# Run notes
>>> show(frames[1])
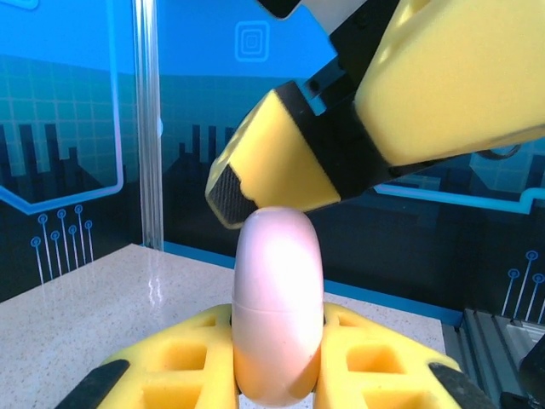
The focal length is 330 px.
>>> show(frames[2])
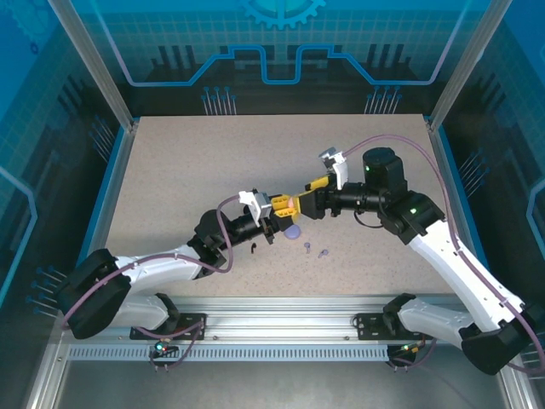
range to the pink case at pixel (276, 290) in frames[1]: 66 mm
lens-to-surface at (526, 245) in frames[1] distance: 568 mm
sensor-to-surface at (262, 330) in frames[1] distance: 66 mm
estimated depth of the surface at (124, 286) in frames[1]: 633 mm
